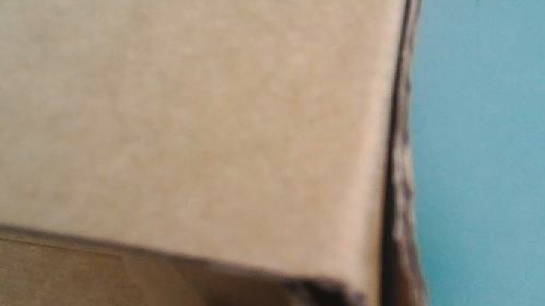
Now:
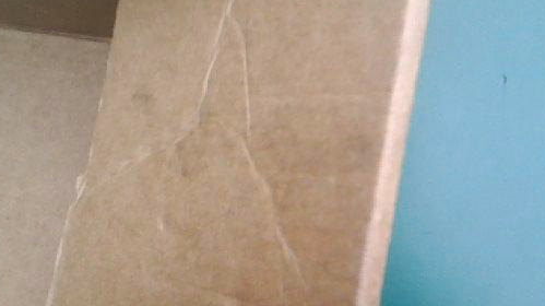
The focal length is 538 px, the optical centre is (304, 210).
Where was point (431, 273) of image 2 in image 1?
[423, 163]
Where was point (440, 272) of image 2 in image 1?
[431, 162]
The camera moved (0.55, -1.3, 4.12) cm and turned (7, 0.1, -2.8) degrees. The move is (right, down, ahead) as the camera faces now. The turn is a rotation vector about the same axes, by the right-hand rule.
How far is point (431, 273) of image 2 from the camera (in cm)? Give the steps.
Same point in image 1: (423, 163)
Lens distortion: small
Corrected for the turn = (423, 163) rotated by (-7, -0.1, 2.8) degrees = (422, 235)
Shift in y = 235 − 273 = -38 px
Pixels from centre = 235 − 210 = 25 px
Depth = (focal length × move down − pixels from centre × move ahead) ÷ shift = (538 × (-1.3) − 25 × 4.12) ÷ (-38) = (-699.4 − 103) ÷ (-38) = -802.4 ÷ (-38) = 21.1 cm
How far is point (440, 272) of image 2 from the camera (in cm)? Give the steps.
Same point in image 1: (431, 162)
Lens distortion: small
Corrected for the turn = (431, 162) rotated by (-7, -0.1, 2.8) degrees = (430, 234)
Shift in y = 234 − 272 = -38 px
Pixels from centre = 234 − 210 = 24 px
Depth = (focal length × move down − pixels from centre × move ahead) ÷ shift = (538 × (-1.3) − 24 × 4.12) ÷ (-38) = (-699.4 − 98.88) ÷ (-38) = -798.28 ÷ (-38) = 21.0 cm
